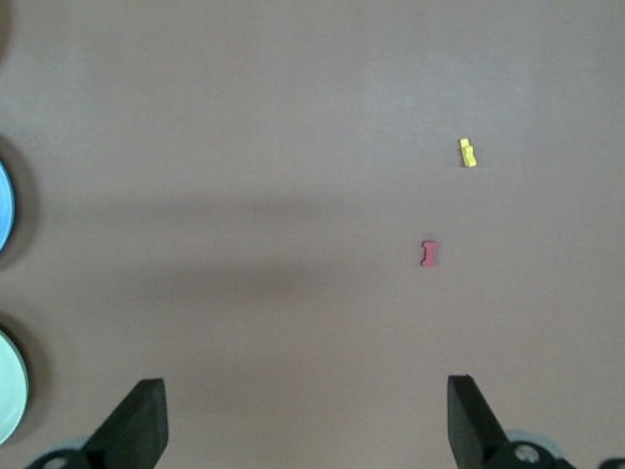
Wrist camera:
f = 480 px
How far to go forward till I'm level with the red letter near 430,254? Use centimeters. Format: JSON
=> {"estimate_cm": 42.5}
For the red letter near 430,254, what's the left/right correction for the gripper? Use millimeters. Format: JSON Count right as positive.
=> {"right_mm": 127}
